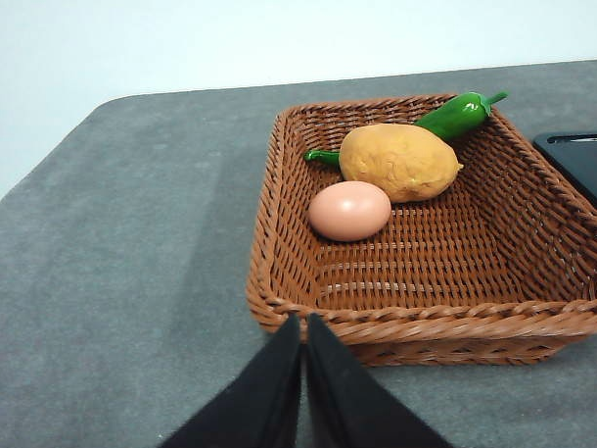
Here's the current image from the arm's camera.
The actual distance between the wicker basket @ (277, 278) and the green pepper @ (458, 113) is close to 23.2 centimeters.
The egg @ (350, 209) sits 30.4 centimeters from the camera.
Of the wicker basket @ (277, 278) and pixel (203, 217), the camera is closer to the wicker basket @ (277, 278).
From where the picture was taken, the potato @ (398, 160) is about 32.8 centimeters away.
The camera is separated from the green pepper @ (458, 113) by 37.1 centimeters.
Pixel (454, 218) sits 34.4 centimeters from the camera.
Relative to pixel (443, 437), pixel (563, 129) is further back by 27.7 centimeters.
